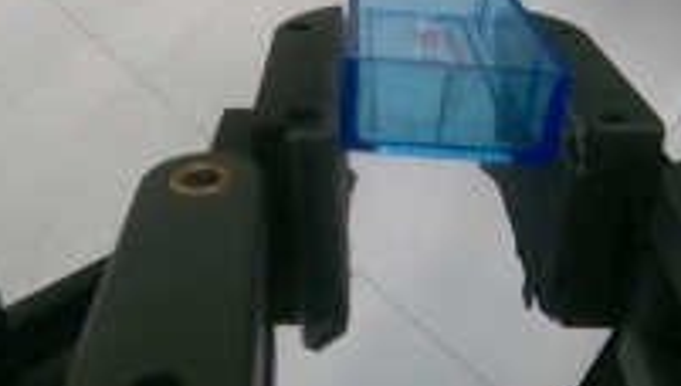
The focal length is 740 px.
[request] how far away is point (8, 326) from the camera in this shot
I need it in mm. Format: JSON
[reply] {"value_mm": 67}
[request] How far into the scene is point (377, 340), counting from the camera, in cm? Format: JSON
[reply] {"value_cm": 18.6}
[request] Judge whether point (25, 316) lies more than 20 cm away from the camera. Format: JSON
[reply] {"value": false}
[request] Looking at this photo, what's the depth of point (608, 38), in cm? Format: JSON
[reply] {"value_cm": 24.2}
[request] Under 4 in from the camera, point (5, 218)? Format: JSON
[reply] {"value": false}
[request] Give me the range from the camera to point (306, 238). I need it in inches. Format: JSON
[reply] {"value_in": 3.4}
